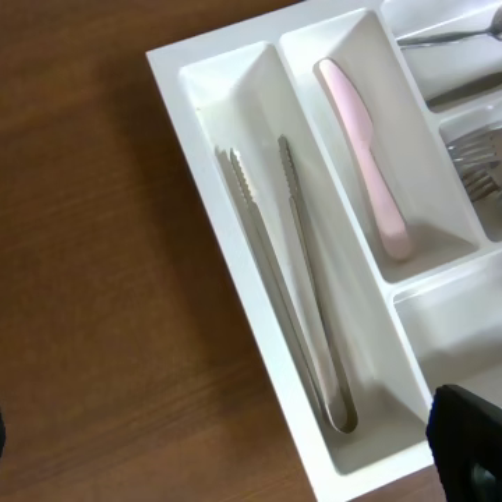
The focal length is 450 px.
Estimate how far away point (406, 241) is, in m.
0.356
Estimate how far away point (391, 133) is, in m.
0.359
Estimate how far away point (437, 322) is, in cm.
35.3
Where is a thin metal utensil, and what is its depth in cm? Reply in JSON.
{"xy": [326, 378], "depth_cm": 34.1}
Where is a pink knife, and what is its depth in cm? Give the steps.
Location: (349, 106)
Opposite edges: (329, 60), (405, 256)
Size in pixels = sqrt((405 - 329)**2 + (256 - 60)**2) = 210 px
True size ~ 17.2 cm
Distance = focal length * true size / size in pixels = 450 * 17.2 / 210 = 36.9 cm
